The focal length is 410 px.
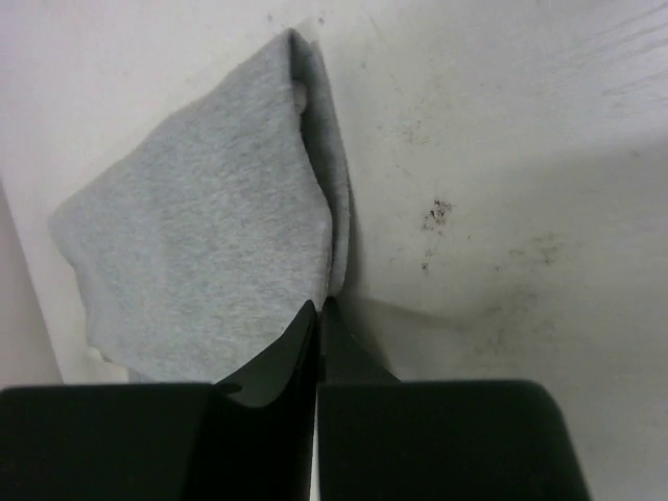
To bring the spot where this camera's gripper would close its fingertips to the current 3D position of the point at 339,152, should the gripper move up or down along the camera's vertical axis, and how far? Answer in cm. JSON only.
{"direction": "up", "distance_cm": 5.4}

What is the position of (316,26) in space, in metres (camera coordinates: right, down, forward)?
(-0.006, -0.076, 0.136)

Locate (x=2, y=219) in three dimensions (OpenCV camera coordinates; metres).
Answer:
(-0.533, -0.055, 0.649)

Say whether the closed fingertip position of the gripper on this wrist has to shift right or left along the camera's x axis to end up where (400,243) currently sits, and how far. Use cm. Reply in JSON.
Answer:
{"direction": "right", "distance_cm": 2.6}

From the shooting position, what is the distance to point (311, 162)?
149mm

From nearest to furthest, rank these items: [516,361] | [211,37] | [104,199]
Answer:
1. [516,361]
2. [211,37]
3. [104,199]

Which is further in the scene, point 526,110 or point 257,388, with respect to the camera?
point 526,110

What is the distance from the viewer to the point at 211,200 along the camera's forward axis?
19.3cm

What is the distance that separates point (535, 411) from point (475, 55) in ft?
0.320

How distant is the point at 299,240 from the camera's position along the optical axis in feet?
0.524

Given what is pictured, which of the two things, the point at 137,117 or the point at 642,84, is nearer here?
the point at 642,84

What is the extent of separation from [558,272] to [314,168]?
8.7cm

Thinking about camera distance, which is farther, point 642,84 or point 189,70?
point 189,70

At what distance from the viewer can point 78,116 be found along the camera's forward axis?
314 mm

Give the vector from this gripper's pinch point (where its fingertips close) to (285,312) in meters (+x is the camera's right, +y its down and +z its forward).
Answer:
(-0.016, 0.006, 0.026)

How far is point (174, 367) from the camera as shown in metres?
0.266

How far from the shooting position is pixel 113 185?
26.6cm

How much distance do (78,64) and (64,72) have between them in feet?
0.120

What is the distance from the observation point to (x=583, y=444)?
108mm

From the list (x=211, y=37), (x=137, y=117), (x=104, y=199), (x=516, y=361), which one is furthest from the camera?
(x=104, y=199)

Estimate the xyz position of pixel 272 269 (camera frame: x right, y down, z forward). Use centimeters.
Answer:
(-2.7, 0.7, 17.4)

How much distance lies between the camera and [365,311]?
152 mm

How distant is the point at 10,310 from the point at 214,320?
651 millimetres

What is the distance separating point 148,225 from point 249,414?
22.7 cm

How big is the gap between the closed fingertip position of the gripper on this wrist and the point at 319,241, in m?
0.024

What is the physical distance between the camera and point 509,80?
10.0cm

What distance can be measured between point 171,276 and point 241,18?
144 mm
